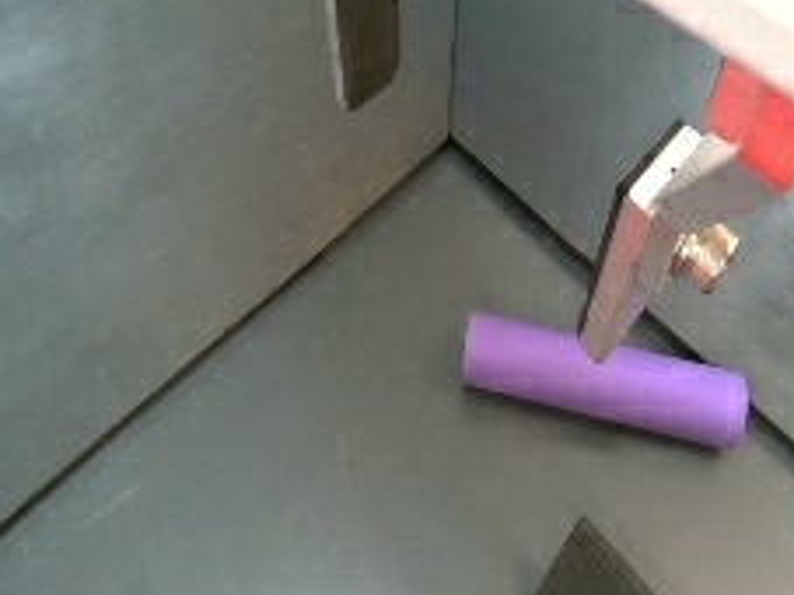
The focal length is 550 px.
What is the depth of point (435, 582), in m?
0.272
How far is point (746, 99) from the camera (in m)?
0.093
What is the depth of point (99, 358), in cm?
29.7
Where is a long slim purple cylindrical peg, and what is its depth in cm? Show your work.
Position in the image: (652, 393)
Opposite edges: (466, 345), (745, 414)
Apparent size = sqrt((745 - 466)^2 + (414 - 345)^2) = 287 px
Physical size ≈ 14.7 cm
Depth = focal length * physical size / apparent size = 550 * 14.7 / 287 = 28.2 cm
